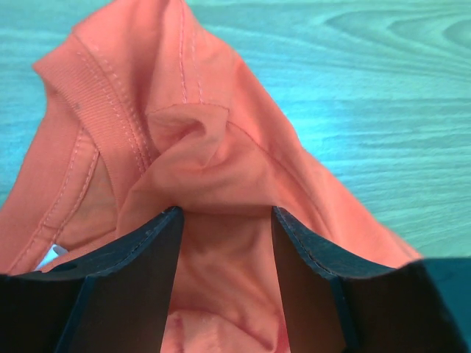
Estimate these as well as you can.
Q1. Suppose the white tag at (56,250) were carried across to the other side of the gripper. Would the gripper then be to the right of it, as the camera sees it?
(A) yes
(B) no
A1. B

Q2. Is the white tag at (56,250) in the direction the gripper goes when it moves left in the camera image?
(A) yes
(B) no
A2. A

